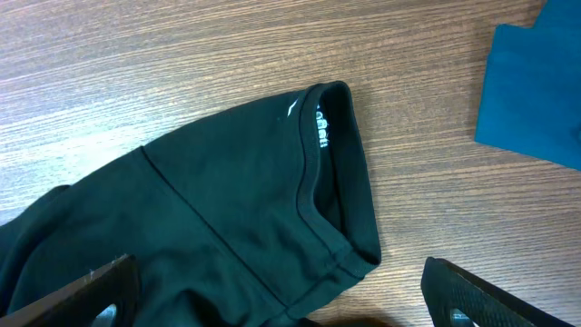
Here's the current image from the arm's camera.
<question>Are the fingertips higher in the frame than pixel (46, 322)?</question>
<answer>yes</answer>
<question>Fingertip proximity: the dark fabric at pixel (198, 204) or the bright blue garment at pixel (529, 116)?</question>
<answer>the dark fabric</answer>
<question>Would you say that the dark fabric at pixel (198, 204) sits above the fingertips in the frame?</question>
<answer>yes</answer>
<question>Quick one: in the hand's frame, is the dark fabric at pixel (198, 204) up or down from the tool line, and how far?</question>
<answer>down 0.054 m</answer>
